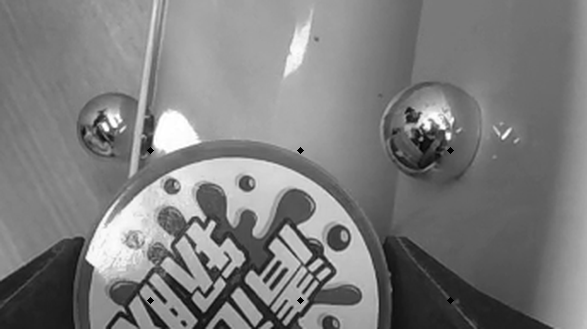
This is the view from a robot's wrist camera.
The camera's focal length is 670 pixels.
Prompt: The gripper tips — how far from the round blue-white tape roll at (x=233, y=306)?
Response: Roughly 1.0 inches.

